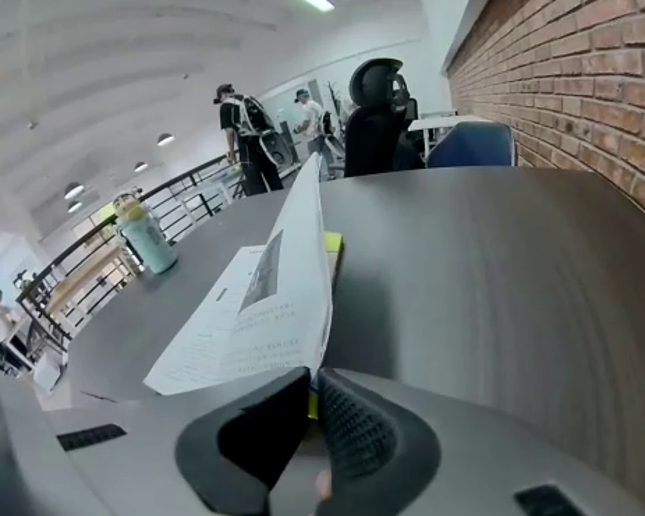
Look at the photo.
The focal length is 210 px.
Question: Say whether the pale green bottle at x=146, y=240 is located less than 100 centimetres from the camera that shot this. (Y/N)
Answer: Y

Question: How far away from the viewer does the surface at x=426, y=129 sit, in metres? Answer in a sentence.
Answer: From the lens, the surface at x=426, y=129 is about 1.331 metres away.

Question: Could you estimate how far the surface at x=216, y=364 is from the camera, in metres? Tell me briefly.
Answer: The depth of the surface at x=216, y=364 is 0.178 metres.

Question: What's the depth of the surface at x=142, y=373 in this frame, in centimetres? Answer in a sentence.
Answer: The distance from the camera to the surface at x=142, y=373 is 19.9 centimetres.

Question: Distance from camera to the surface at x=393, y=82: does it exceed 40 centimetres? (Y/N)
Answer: Y

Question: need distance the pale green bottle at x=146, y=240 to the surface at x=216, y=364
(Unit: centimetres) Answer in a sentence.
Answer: The distance of the pale green bottle at x=146, y=240 from the surface at x=216, y=364 is about 41.1 centimetres.

